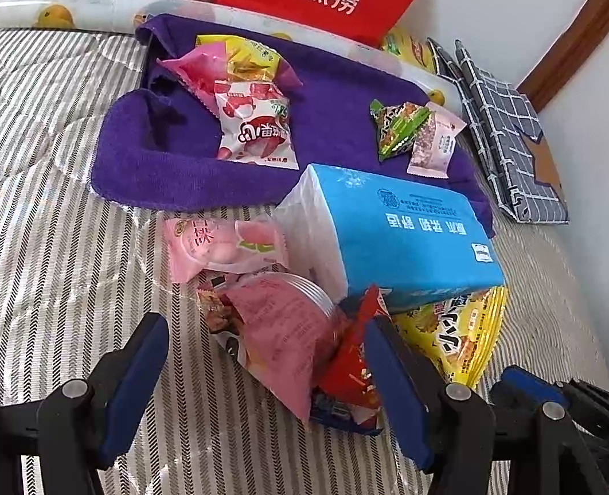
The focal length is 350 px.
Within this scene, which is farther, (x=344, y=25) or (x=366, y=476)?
(x=344, y=25)

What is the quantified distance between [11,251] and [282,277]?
15.8cm

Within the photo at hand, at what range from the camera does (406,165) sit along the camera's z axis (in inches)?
14.18

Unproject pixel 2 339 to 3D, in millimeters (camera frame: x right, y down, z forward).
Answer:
(-154, 51, 128)

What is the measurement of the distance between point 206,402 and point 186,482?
0.147 feet

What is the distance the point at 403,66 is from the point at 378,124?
0.144 m

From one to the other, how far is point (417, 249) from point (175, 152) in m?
0.178

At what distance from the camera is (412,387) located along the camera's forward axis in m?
0.081

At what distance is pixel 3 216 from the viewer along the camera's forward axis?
0.157m

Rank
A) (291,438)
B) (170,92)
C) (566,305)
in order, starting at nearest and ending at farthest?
1. (291,438)
2. (170,92)
3. (566,305)

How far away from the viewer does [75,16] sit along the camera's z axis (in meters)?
0.239

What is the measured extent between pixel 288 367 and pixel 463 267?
0.144 meters

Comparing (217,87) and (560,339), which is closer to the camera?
(217,87)

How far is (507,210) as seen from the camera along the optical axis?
16.68 inches

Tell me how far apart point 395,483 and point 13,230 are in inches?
11.18

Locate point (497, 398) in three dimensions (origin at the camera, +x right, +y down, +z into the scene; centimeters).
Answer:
(13.5, 10.4, 20.2)

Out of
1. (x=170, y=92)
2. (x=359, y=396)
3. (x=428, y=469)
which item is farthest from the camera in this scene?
(x=170, y=92)

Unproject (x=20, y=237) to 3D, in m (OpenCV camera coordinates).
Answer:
(-0.165, -0.003, 0.157)

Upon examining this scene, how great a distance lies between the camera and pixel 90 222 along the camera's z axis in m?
0.185

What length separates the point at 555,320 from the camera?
0.364 meters

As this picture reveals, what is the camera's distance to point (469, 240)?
0.239m

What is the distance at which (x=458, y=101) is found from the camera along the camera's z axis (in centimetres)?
47.7

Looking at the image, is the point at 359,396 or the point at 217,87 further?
the point at 217,87
